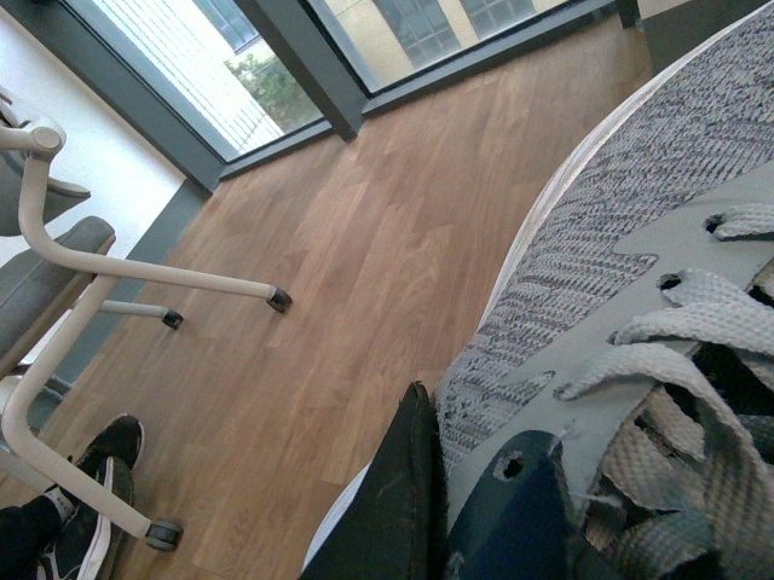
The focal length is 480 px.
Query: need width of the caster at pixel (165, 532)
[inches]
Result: approx. 2.2 inches
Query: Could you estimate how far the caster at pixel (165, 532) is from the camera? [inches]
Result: approx. 32.6 inches
